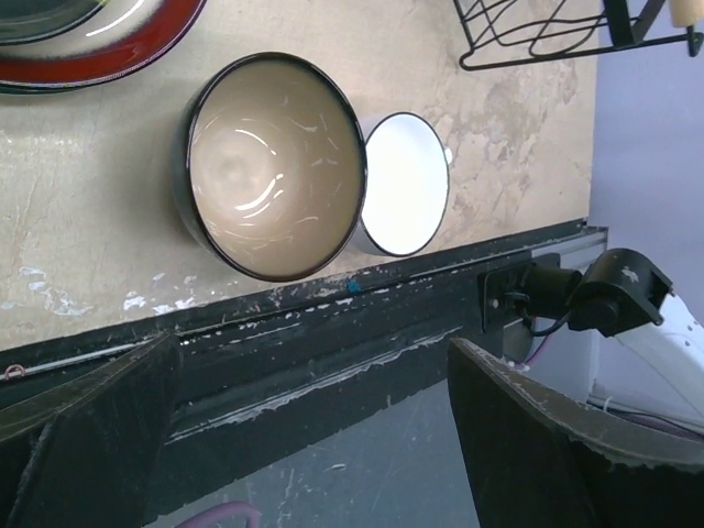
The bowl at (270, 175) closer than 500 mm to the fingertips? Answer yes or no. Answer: Yes
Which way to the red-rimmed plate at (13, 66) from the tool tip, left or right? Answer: left
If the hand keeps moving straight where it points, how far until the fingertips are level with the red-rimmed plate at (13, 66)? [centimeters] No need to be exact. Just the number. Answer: 11
